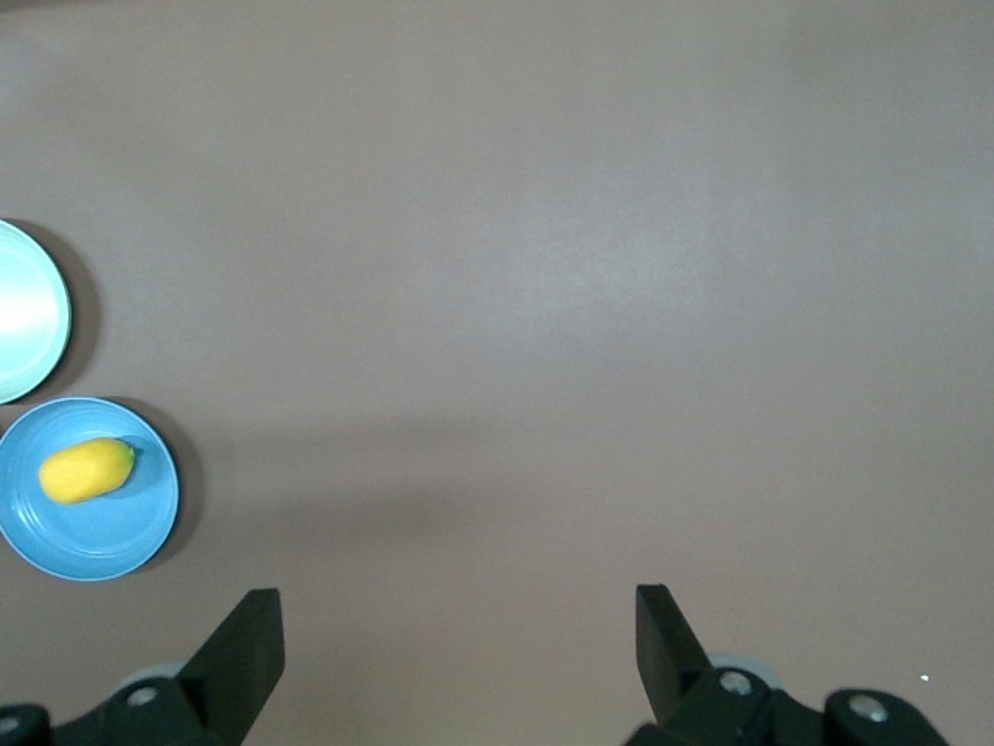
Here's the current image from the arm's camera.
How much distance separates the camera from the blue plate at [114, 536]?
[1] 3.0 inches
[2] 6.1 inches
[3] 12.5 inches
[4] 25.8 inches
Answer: [4]
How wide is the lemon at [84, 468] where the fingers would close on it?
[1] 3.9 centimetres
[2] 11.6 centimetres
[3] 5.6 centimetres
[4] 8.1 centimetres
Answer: [3]
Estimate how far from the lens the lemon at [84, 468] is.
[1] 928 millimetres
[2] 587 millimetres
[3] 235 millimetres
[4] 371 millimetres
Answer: [2]
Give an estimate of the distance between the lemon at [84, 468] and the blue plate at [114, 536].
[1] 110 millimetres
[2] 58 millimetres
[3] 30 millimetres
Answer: [1]
